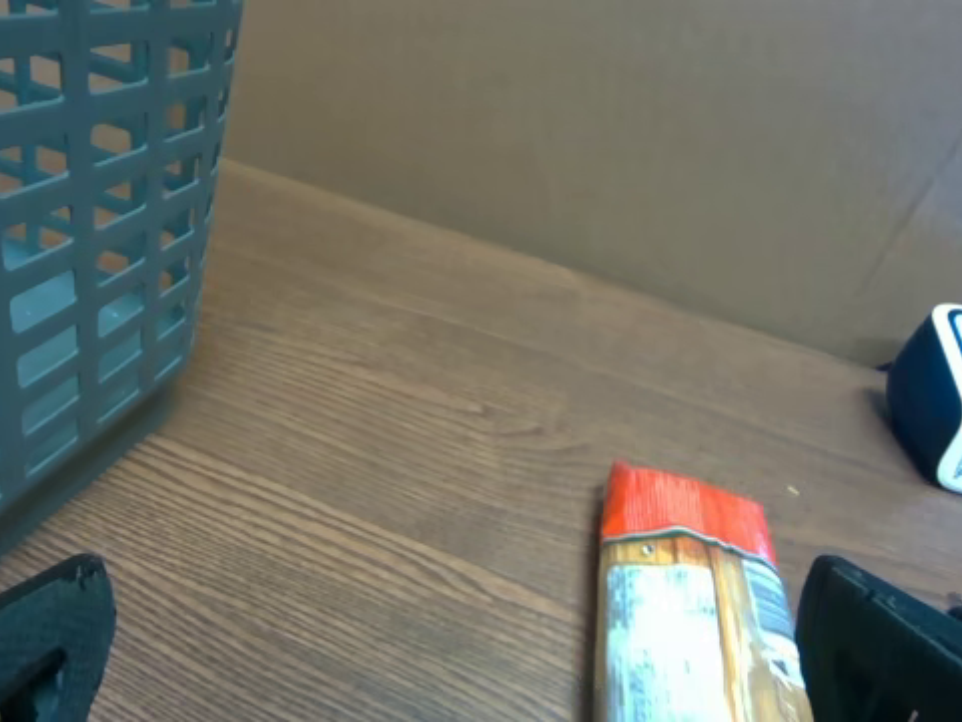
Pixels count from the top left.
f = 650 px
The z-distance from the camera to the basket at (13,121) is 17cm.
Going by the hand-eye camera, the hand must shift toward the basket up.
The off-center distance of the basket from the gripper centerline is 12cm left.
